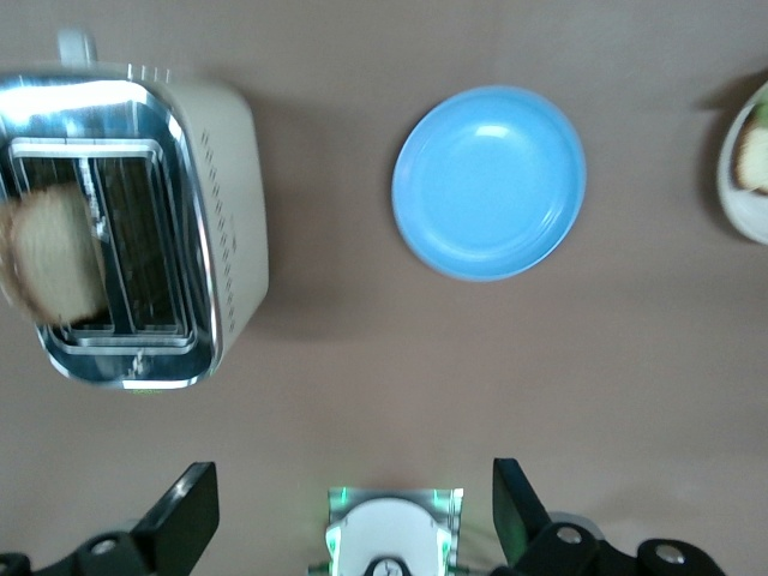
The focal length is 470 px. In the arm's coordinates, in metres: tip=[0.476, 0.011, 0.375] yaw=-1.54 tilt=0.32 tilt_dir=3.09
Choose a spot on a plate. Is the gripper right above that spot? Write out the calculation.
Plate: pixel (489, 180)
Going straight down, the gripper lands at: (386, 210)
Gap right in the image: about 0.111 m
Gap up in the image: about 0.032 m
Image right, in the arm's axes = (cos(yaw), sin(yaw)) = (cos(-1.54), sin(-1.54)) = (0.031, -1.000)
Image up, in the arm's axes = (-sin(yaw), cos(yaw)) = (1.000, 0.031)
Move = gap right * image right + gap up * image up = 0.111 * (0.031, -1.000) + 0.032 * (1.000, 0.031) = (0.035, -0.110) m
Target = tip + move = (0.476, 0.011) + (0.035, -0.110) = (0.511, -0.099) m
Distance to move = sqrt(0.035^2 + (-0.110)^2) = 0.115 m
Lined up (within 0.02 m)? 0.115 >= 0.02, so no
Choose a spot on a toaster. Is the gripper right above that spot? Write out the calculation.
Toaster: pixel (159, 150)
Going straight down, the gripper lands at: (386, 210)
Gap right in the image: about -0.151 m
Gap up in the image: about 0.089 m
Image right, in the arm's axes = (cos(yaw), sin(yaw)) = (cos(-1.54), sin(-1.54)) = (0.031, -1.000)
Image up, in the arm's axes = (-sin(yaw), cos(yaw)) = (1.000, 0.031)
Move = gap right * image right + gap up * image up = -0.151 * (0.031, -1.000) + 0.089 * (1.000, 0.031) = (0.084, 0.154) m
Target = tip + move = (0.476, 0.011) + (0.084, 0.154) = (0.560, 0.165) m
Distance to move = sqrt(0.084^2 + 0.154^2) = 0.175 m
Lined up (within 0.02 m)? 0.175 >= 0.02, so no
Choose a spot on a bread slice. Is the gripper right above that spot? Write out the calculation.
Bread slice: pixel (52, 264)
Going straight down, the gripper lands at: (386, 210)
Gap right in the image: about -0.236 m
Gap up in the image: about 0.013 m (as if seen from straight overhead; perspective puts the point's pixel below the landing spot)
Image right, in the arm's axes = (cos(yaw), sin(yaw)) = (cos(-1.54), sin(-1.54)) = (0.031, -1.000)
Image up, in the arm's axes = (-sin(yaw), cos(yaw)) = (1.000, 0.031)
Move = gap right * image right + gap up * image up = -0.236 * (0.031, -1.000) + 0.013 * (1.000, 0.031) = (0.006, 0.236) m
Target = tip + move = (0.476, 0.011) + (0.006, 0.236) = (0.482, 0.247) m
Distance to move = sqrt(0.006^2 + 0.236^2) = 0.236 m
Lined up (within 0.02 m)? 0.236 >= 0.02, so no
